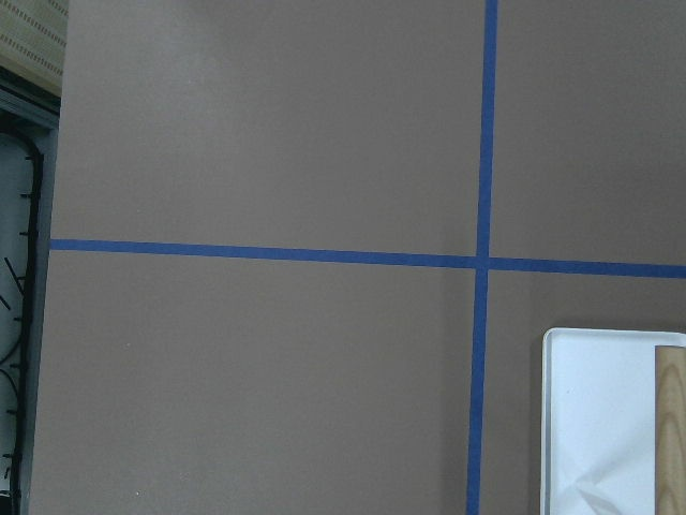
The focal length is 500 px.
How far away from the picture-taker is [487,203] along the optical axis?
0.403 metres

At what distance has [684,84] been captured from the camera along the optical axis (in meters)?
0.386

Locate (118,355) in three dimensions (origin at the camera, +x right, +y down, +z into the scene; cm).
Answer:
(-20.2, 8.5, 44.6)

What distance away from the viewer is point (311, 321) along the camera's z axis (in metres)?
0.420

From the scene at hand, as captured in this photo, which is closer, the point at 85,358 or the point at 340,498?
the point at 340,498

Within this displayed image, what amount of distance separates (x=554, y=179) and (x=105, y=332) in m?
0.407

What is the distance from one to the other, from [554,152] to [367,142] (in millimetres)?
151

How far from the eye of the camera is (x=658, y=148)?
15.17 inches

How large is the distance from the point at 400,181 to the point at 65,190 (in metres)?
0.312

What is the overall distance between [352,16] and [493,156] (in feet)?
0.569

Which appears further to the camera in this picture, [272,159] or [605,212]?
[272,159]

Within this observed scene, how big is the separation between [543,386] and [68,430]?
1.353 feet

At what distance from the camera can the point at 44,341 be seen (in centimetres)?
46.0

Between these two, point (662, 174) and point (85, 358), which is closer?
point (662, 174)

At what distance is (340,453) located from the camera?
0.408 m

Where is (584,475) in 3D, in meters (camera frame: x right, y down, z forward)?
(0.182, 0.163, 0.375)

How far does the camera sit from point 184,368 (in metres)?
0.435

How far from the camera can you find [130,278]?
1.475 ft

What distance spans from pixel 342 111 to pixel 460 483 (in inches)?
12.57

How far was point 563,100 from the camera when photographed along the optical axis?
0.400 m

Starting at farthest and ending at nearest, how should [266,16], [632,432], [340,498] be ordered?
[266,16], [340,498], [632,432]

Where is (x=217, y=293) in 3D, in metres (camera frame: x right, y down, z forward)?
(-0.110, 0.029, 0.435)

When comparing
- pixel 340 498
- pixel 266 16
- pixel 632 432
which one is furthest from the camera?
pixel 266 16
